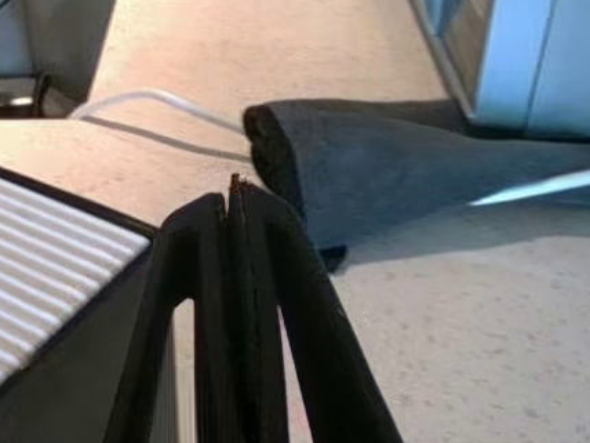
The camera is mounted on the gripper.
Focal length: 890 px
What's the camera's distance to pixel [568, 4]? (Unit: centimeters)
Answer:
50.0 cm.
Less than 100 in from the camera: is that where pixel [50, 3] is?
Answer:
Yes.
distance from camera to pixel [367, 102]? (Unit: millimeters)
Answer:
545 mm.
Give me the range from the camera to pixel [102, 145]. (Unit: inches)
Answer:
21.1 in.
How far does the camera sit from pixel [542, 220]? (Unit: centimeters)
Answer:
49.1 cm.
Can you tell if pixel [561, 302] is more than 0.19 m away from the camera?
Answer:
Yes.
